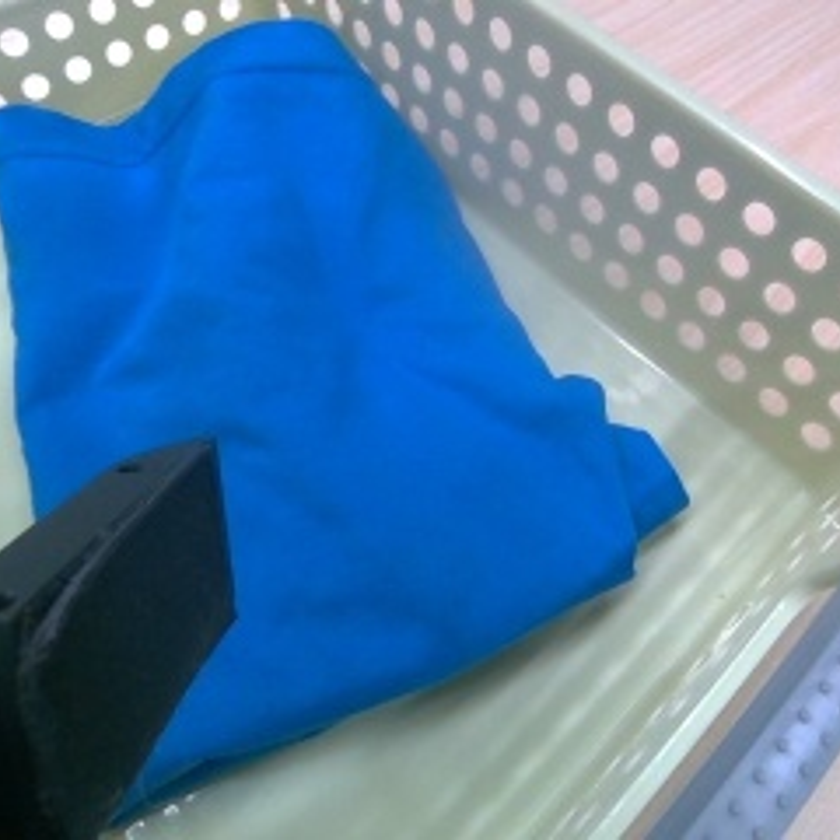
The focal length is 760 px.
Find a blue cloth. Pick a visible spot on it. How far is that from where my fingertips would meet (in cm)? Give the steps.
Where the fingertips would meet: pixel (555, 463), depth ≈ 11.2 cm
Blue cloth: pixel (257, 302), depth ≈ 20.5 cm
Forward = object depth − fingertip depth = 20.5 − 11.2 = 9.3 cm
Right of the fingertips ≈ -7.2 cm
Down from the fingertips ≈ -3.8 cm
Distance = √(forward² + right² + down²) = √(9.3² + (-7.2)² + (-3.8)²) = 12.4 cm
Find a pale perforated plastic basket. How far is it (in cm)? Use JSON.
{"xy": [782, 341], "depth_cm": 20.2}
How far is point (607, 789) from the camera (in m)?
0.164
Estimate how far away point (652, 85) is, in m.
0.187
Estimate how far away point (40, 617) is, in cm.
6.0
